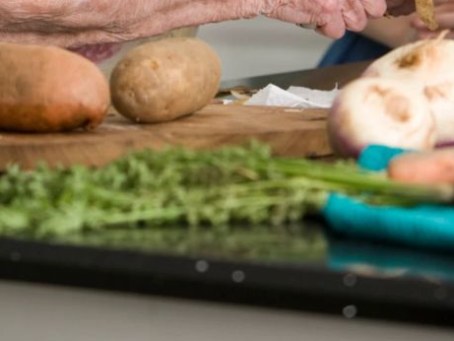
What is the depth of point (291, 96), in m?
2.669
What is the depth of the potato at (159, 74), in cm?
249.0
